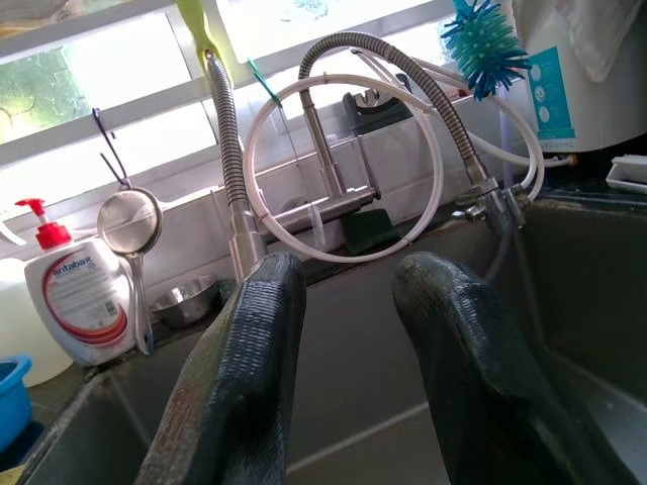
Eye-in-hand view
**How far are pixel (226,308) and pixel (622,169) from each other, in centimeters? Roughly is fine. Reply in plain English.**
Measured in 3D, the distance from pixel (226,308) to pixel (622,169) is 45cm.

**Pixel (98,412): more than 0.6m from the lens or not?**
no

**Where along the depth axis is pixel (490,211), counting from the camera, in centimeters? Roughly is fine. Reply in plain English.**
In this image, the depth of pixel (490,211) is roughly 37cm.

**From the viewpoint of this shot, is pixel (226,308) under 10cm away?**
yes

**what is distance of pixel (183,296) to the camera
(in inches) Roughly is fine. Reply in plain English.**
Along the camera's viewing axis, pixel (183,296) is 19in out.

